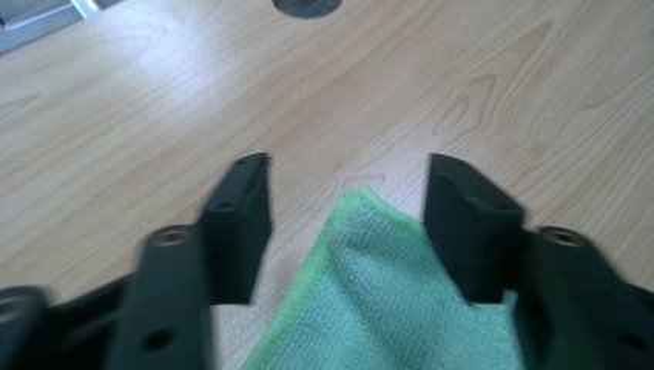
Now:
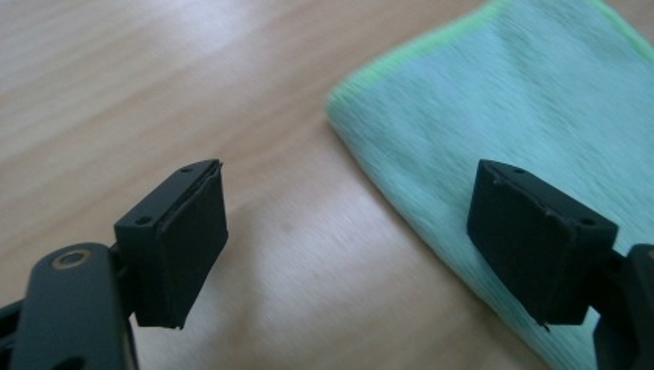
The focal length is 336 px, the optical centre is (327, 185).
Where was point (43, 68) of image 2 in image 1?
out of view
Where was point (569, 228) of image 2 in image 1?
on the gripper
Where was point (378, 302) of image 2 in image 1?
out of view
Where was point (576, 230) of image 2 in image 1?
on the gripper
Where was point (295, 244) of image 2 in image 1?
out of view
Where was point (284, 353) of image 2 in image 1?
out of view
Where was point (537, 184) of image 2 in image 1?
on the gripper
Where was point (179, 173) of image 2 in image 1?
on the gripper
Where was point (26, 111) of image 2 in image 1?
out of view
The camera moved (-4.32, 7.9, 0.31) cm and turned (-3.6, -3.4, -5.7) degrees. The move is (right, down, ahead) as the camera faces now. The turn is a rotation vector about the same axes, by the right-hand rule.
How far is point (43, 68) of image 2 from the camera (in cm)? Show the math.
In image 1: out of view, so can't triangulate
Depth ≈ 14.2 cm
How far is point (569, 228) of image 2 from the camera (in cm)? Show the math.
In image 1: it moves with the camera, so can't triangulate
Depth ≈ 6.4 cm
